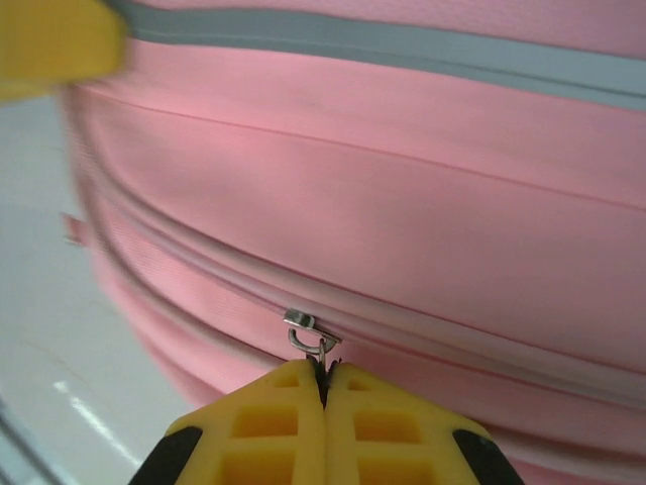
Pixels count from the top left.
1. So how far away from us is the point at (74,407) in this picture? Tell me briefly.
9.9 in or so.
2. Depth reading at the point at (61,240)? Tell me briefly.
Around 10.2 in.
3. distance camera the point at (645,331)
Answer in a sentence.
Its depth is about 3.0 in.
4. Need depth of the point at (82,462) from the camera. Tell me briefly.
Estimated at 9.8 in.
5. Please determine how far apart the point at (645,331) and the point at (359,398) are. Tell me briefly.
Close to 2.3 in.
